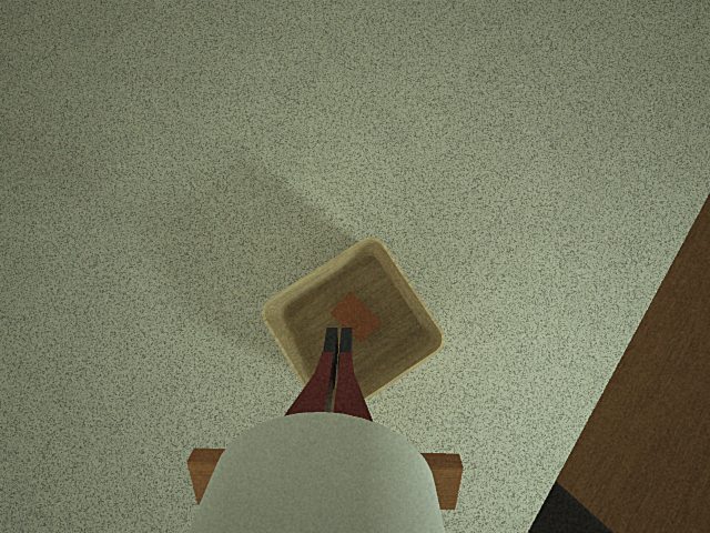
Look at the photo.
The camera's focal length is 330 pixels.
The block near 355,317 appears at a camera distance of 30.0 cm.
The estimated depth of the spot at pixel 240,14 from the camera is 36.4 cm.
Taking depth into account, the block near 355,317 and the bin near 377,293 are 3.5 cm apart.
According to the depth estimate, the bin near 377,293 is 31.9 cm from the camera.
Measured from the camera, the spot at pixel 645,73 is 34.3 cm away.
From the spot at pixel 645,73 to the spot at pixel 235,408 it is 53.5 cm.
